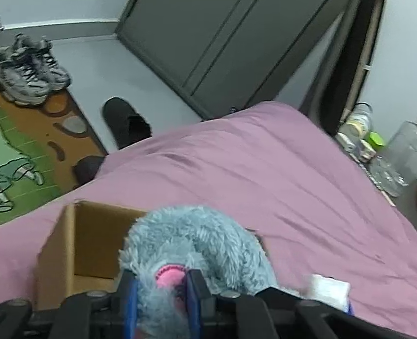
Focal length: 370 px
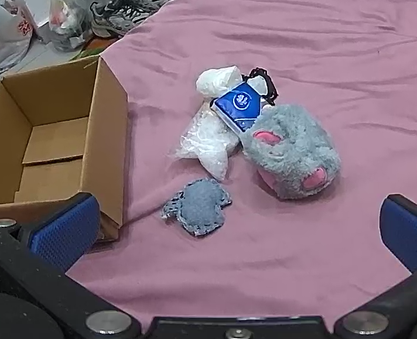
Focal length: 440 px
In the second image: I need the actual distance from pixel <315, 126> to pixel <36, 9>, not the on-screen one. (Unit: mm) 1357 millimetres
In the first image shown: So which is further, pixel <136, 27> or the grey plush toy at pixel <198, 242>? pixel <136, 27>
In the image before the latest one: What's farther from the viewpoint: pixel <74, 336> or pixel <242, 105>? pixel <242, 105>
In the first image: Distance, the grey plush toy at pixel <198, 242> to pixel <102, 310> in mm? 65 millimetres
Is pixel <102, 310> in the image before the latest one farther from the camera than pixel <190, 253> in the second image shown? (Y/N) N
